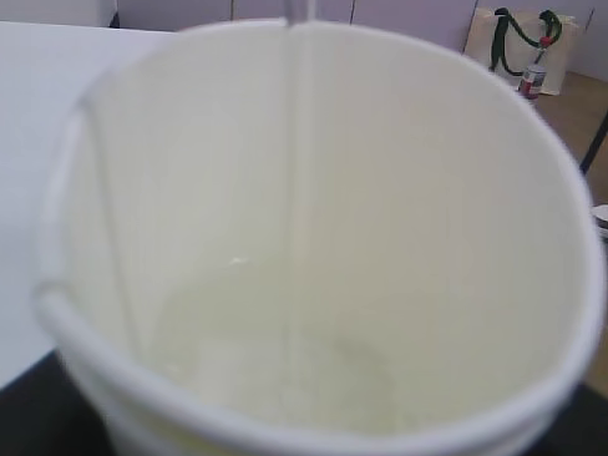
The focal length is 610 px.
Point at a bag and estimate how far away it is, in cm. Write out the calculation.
Location: (505, 49)
Edges: (469, 30), (570, 59)
Span in pixels = sqrt((570 - 469)^2 + (59 - 30)^2) = 105 px
Real span ≈ 32.8 cm
Depth = focal length * real span / span in pixels = 610 * 32.8 / 105 = 190.6 cm
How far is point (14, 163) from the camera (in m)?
0.325
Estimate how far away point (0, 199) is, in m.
0.299
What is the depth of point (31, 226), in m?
0.285
